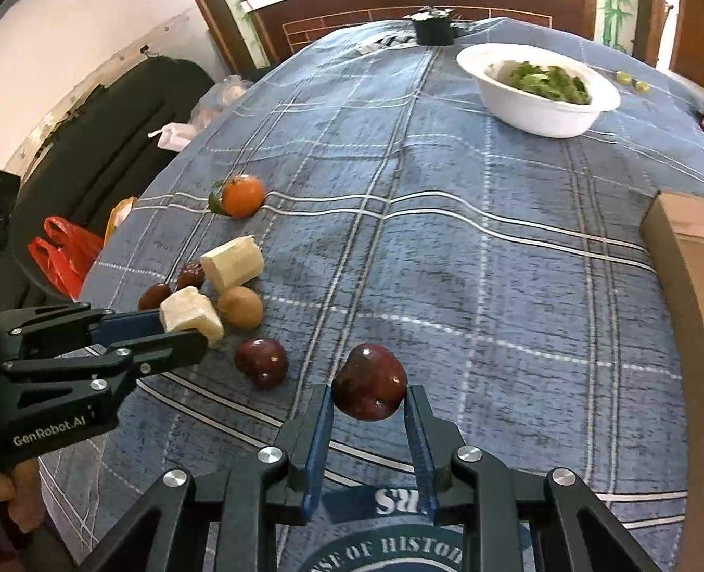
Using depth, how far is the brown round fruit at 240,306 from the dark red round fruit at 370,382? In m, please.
about 0.100 metres
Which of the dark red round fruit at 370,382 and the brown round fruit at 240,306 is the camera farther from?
the brown round fruit
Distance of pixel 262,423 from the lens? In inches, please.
about 6.1 inches
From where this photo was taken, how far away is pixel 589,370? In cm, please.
about 12.8 centimetres
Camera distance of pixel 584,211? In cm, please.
about 17.7 centimetres
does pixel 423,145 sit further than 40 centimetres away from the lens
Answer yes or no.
no
